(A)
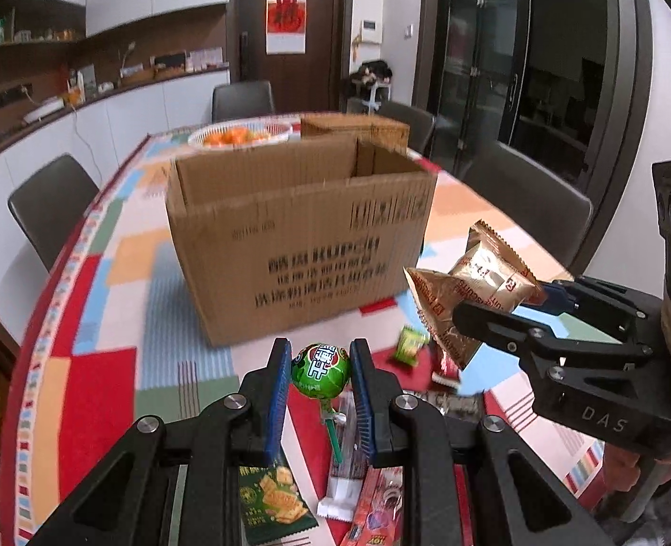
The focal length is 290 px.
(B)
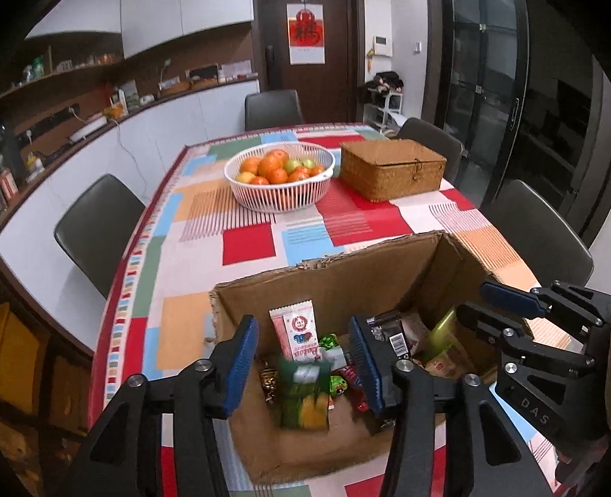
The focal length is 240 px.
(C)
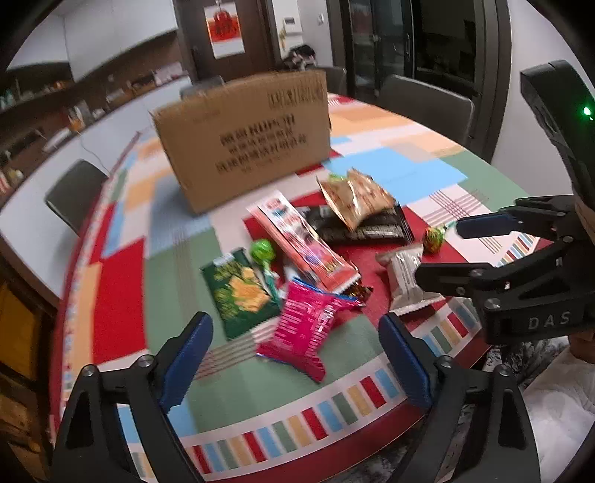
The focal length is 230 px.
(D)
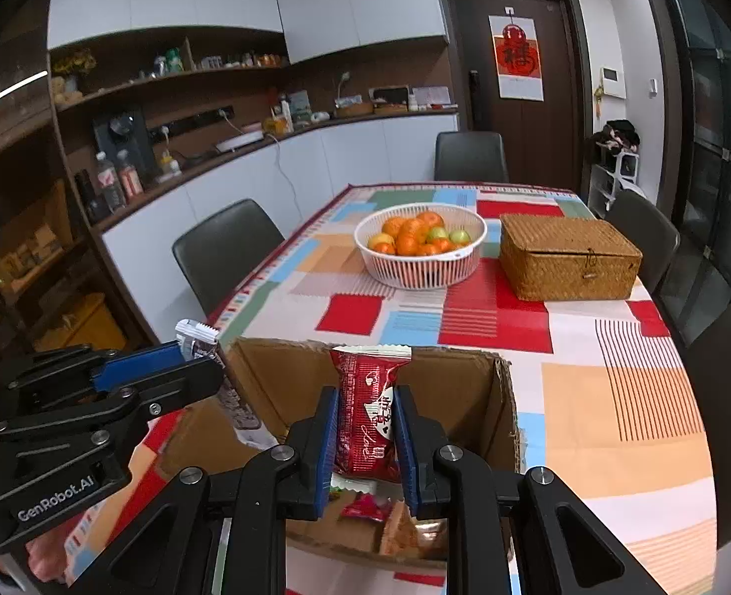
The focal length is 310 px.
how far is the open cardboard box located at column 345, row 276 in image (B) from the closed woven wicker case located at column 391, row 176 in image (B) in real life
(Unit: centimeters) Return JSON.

{"answer_cm": 36.1}

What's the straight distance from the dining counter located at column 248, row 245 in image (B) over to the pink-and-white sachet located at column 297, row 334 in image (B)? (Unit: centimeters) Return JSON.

{"answer_cm": 25.3}

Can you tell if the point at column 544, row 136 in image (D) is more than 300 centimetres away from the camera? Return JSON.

{"answer": false}

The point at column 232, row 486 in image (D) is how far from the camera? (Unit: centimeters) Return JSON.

{"answer_cm": 6.5}

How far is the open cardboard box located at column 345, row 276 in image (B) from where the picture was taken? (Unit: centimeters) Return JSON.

{"answer_cm": 20.6}

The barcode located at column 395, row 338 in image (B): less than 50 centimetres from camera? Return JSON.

{"answer": true}

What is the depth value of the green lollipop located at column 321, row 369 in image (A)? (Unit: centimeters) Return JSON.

{"answer_cm": 10.5}

